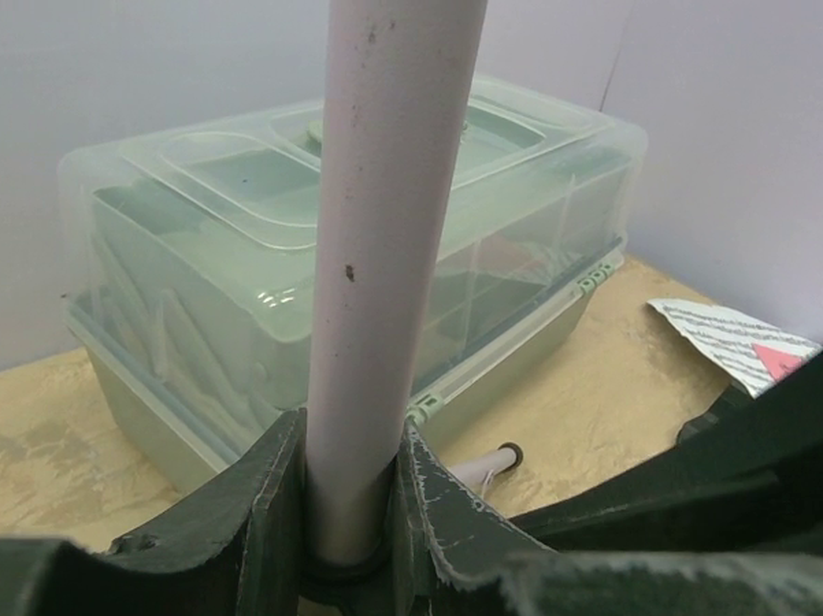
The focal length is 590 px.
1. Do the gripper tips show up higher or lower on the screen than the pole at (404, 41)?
lower
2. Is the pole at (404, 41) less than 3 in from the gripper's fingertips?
nope
